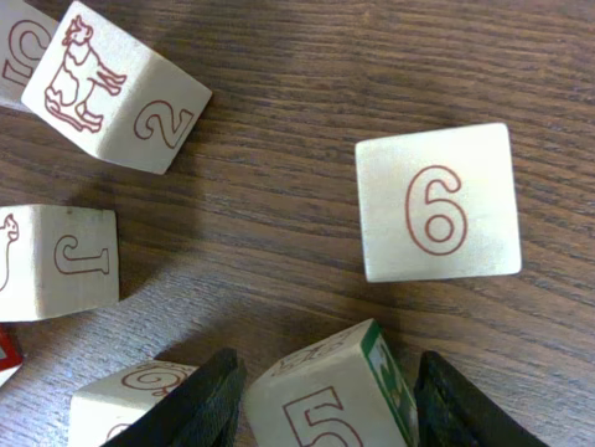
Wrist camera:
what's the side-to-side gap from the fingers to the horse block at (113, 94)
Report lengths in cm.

left 5.3 centimetres

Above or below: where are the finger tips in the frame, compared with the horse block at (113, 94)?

below

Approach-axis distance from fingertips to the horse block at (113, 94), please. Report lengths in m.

0.031 metres

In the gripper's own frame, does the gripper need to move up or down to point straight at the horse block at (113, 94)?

up

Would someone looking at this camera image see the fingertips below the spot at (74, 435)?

no

